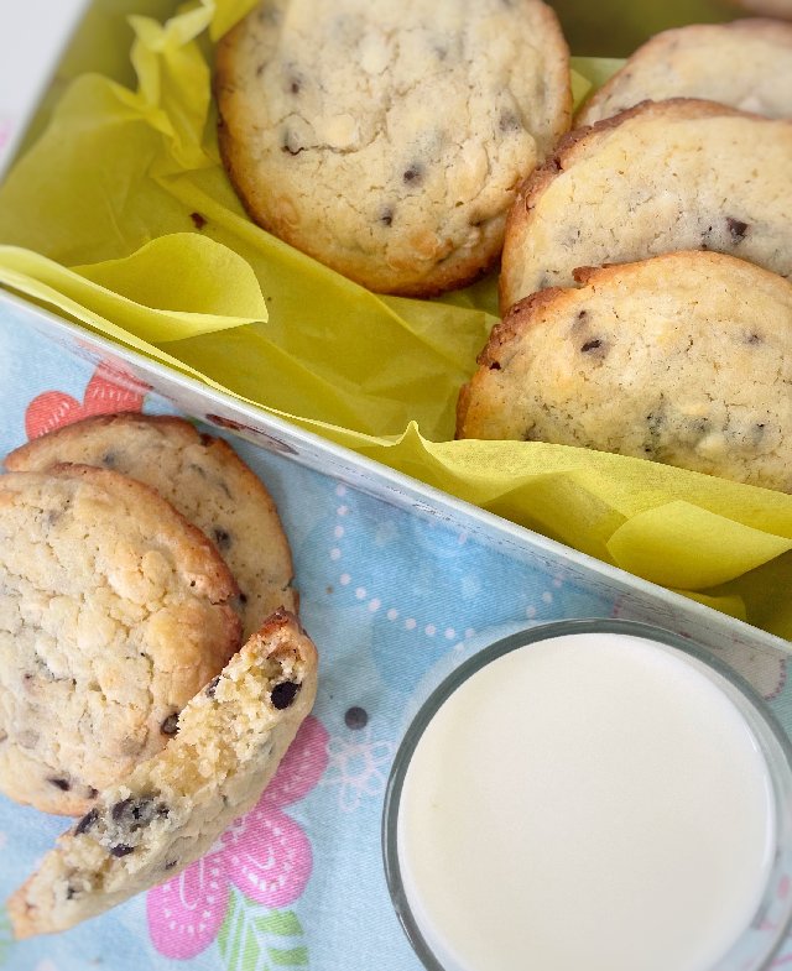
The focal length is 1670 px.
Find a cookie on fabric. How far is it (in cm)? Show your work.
Position in the image: (178, 786)
Edges: (27, 936), (314, 647)
Apparent size = √((314 - 27)² + (936 - 647)²) = 407 px
Real size ≈ 7.4 cm
Depth = focal length · real size / apparent size = 1670 · 7.4 / 407 = 30.4 cm
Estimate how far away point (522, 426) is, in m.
0.315
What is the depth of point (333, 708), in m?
0.340
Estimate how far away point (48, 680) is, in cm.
31.6
